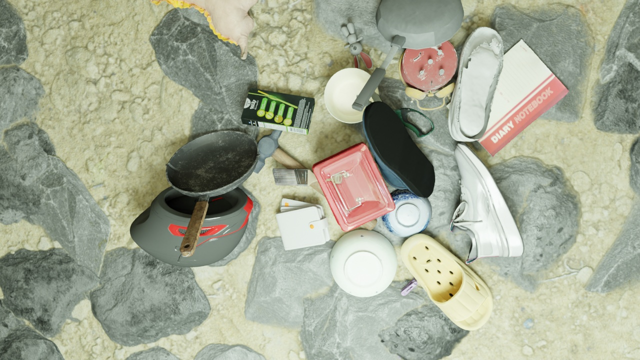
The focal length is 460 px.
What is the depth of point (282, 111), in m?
0.998
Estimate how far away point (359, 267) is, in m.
0.978
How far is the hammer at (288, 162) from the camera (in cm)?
102.9
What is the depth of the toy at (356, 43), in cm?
99.9
